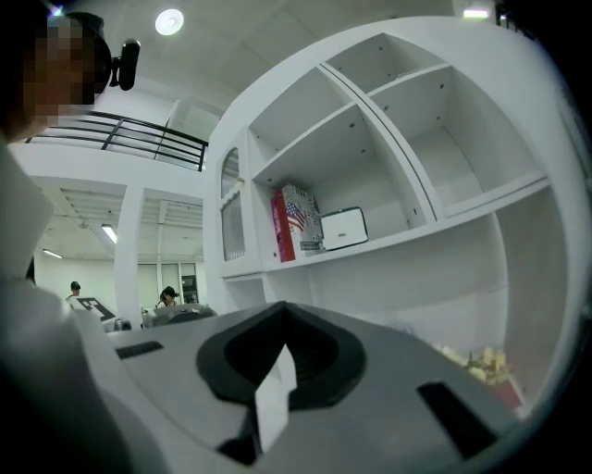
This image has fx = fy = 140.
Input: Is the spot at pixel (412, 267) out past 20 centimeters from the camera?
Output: Yes.
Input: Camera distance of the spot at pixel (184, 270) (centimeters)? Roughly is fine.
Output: 450 centimeters, roughly.
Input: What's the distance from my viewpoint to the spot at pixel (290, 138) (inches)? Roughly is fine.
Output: The depth is 25 inches.
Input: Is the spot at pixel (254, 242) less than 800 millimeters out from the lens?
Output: Yes.
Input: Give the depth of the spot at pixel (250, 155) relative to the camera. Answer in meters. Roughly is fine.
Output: Somewhere near 0.50 meters.
